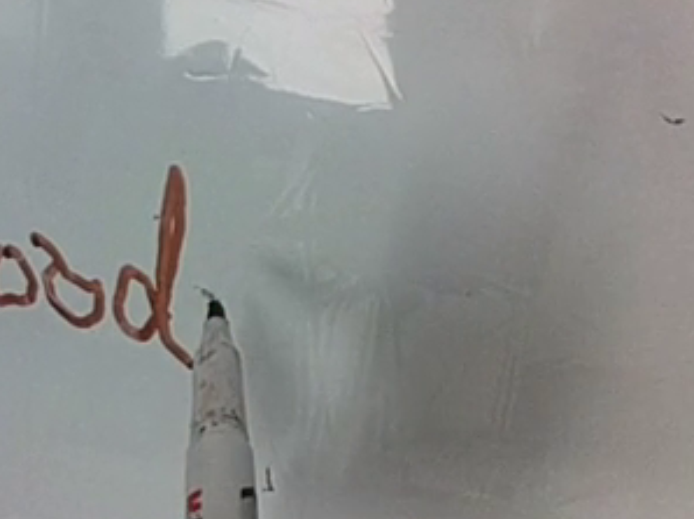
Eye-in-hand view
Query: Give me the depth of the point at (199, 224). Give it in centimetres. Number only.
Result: 16.3
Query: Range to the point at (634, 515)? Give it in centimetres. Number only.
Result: 17.6
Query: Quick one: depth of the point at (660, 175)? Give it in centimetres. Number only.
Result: 14.9
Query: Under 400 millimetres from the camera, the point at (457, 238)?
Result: Yes
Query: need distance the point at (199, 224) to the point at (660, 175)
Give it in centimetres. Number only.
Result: 9.3
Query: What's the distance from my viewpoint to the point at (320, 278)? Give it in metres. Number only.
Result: 0.164
